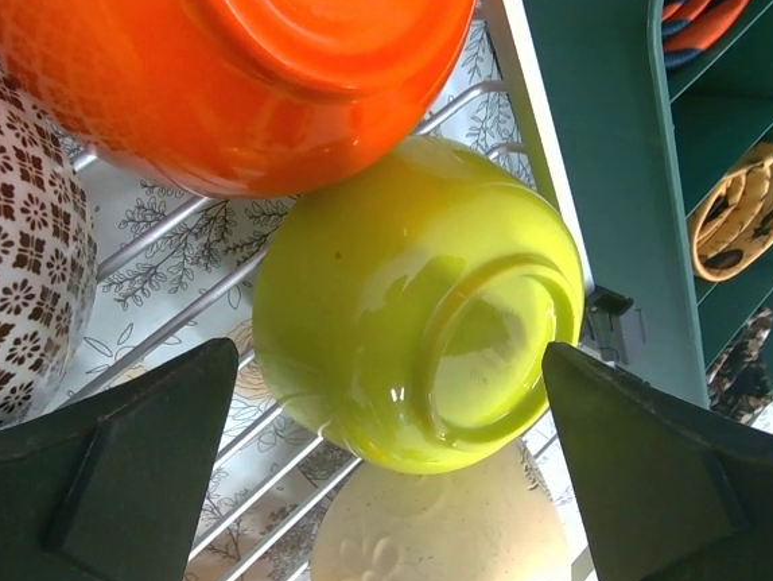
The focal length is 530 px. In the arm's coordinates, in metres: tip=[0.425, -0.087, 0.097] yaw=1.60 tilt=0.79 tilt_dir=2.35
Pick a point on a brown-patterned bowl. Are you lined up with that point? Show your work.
Brown-patterned bowl: pixel (14, 232)
Spot straight below the gripper: (388, 354)
Offset right in the picture ≈ -0.078 m
Offset up in the picture ≈ 0.048 m
Picture right, in the arm's axes = (cos(yaw), sin(yaw)) = (cos(1.60), sin(1.60)) = (-0.029, 1.000)
Picture up, in the arm's axes = (-sin(yaw), cos(yaw)) = (-1.000, -0.029)
Move = offset right × picture right + offset up × picture up = -0.078 × (-0.029, 1.000) + 0.048 × (-1.000, -0.029) = (-0.046, -0.079) m
New position = tip + move = (0.425, -0.087) + (-0.046, -0.079) = (0.379, -0.166) m
Length of the move = √((-0.046)² + (-0.079)²) = 0.091 m
Lined up (within 0.02 m)? 0.091 ≥ 0.02, so no
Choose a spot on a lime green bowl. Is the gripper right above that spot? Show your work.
Lime green bowl: pixel (418, 313)
Spot straight below the gripper: (388, 354)
Offset right in the picture ≈ -0.001 m
Offset up in the picture ≈ 0.018 m
Picture right, in the arm's axes = (cos(yaw), sin(yaw)) = (cos(1.60), sin(1.60)) = (-0.029, 1.000)
Picture up, in the arm's axes = (-sin(yaw), cos(yaw)) = (-1.000, -0.029)
Move = offset right × picture right + offset up × picture up = -0.001 × (-0.029, 1.000) + 0.018 × (-1.000, -0.029) = (-0.018, -0.002) m
New position = tip + move = (0.425, -0.087) + (-0.018, -0.002) = (0.407, -0.089) m
Length of the move = √((-0.018)² + (-0.002)²) = 0.018 m
Lined up (within 0.02 m)? 0.018 < 0.02, so yes
